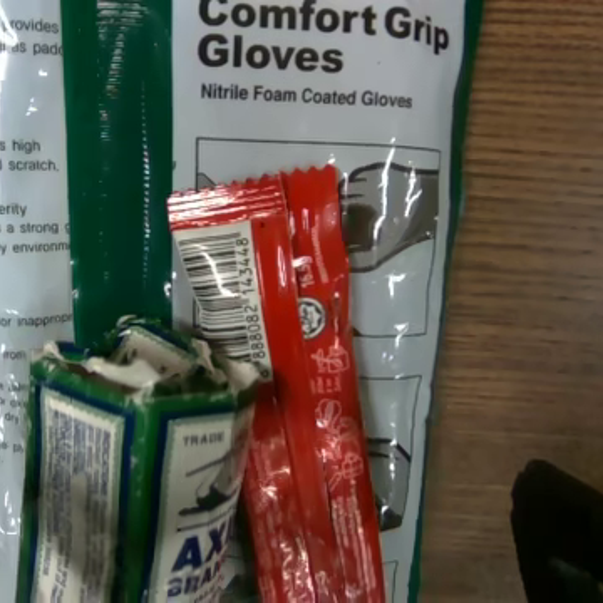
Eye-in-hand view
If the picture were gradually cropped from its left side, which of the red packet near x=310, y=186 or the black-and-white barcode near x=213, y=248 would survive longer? The red packet
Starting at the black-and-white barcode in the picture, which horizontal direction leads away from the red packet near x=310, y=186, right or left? Left
